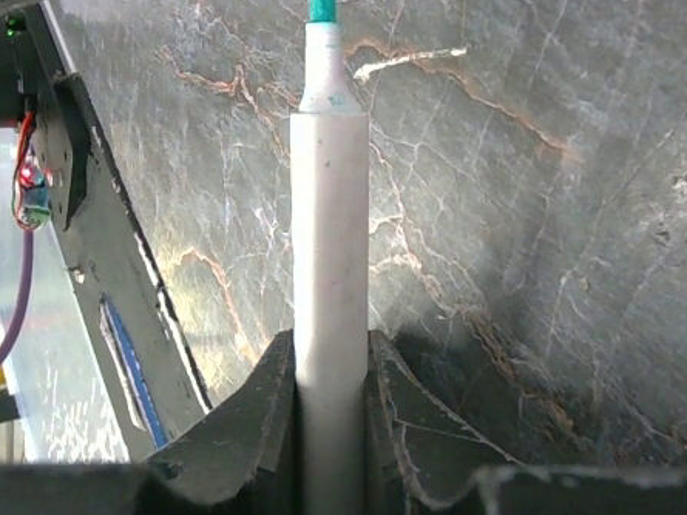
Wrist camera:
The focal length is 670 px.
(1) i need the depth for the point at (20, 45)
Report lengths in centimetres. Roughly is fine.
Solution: 37 cm
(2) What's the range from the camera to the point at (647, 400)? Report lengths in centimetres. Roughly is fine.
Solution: 10 cm
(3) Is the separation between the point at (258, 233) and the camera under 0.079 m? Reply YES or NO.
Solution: NO
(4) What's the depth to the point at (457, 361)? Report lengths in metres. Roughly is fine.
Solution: 0.13 m
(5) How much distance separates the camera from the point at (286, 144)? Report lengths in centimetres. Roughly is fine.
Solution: 17 cm
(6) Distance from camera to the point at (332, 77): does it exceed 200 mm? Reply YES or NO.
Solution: NO
